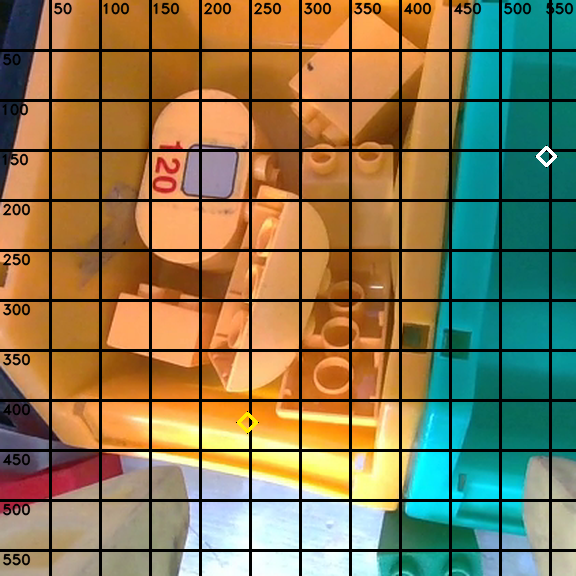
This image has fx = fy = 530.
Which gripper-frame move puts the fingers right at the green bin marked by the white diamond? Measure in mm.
75 to the right, then 30 up, then 135 forward
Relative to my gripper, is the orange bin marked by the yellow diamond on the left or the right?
left
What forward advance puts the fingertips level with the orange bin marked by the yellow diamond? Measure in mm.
63
